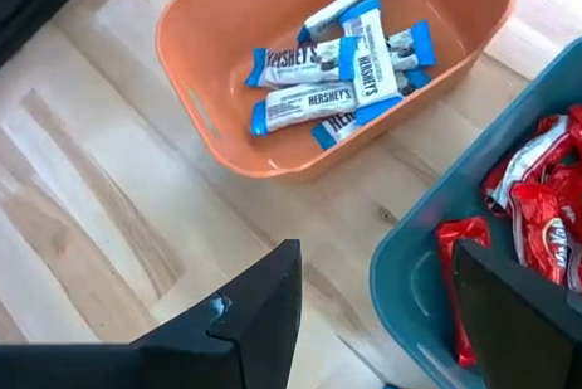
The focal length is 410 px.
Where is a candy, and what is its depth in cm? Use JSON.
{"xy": [307, 101], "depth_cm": 29.6}
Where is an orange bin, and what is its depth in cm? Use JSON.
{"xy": [243, 11], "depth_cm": 29.6}
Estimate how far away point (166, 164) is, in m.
0.330
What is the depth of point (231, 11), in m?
0.291
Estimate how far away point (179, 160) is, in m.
0.329
